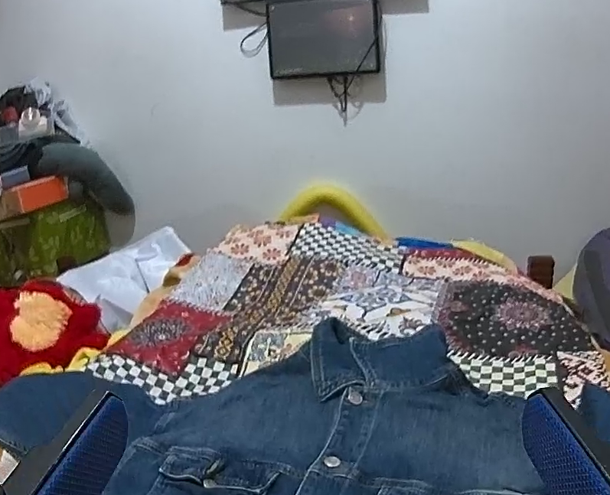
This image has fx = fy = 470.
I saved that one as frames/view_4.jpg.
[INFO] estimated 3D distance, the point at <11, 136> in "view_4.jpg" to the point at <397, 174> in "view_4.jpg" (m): 1.6
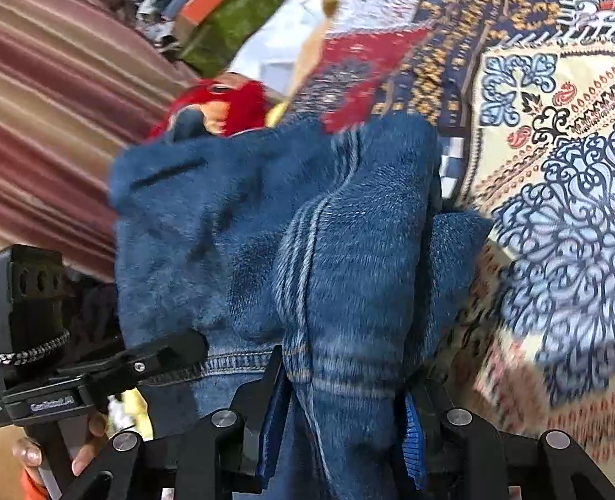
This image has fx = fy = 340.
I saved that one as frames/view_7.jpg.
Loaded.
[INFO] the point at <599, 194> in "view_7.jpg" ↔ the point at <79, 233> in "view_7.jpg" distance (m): 1.8
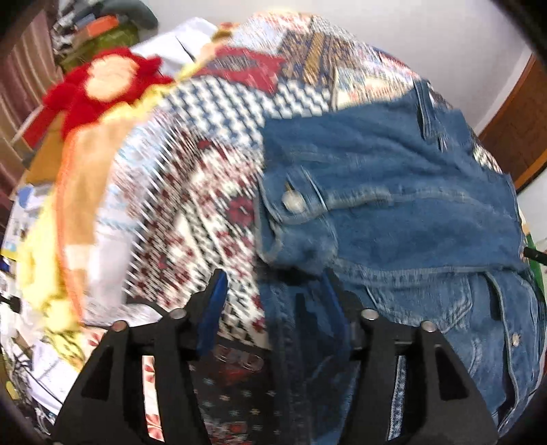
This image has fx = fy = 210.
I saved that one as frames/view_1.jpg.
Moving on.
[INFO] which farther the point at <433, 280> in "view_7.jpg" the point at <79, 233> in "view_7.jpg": point at <79, 233> in "view_7.jpg"
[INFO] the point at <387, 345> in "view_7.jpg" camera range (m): 0.1
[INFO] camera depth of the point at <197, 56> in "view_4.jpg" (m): 1.7
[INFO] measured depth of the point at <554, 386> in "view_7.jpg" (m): 0.1
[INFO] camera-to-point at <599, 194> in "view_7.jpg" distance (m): 0.1
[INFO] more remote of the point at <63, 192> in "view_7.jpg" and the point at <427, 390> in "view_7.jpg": point at <63, 192> in "view_7.jpg"
